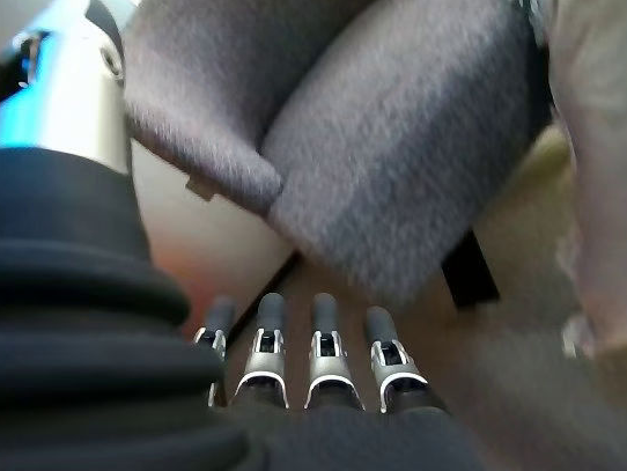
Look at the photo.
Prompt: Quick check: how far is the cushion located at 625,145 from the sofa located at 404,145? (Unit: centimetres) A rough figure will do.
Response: 18 centimetres

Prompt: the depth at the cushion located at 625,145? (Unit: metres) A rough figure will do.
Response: 0.34 metres

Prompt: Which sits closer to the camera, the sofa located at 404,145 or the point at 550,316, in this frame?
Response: The sofa located at 404,145

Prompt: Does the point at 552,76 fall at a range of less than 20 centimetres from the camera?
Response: No

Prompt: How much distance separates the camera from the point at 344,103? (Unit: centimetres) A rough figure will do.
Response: 54 centimetres

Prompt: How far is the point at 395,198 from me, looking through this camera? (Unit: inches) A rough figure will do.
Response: 16 inches

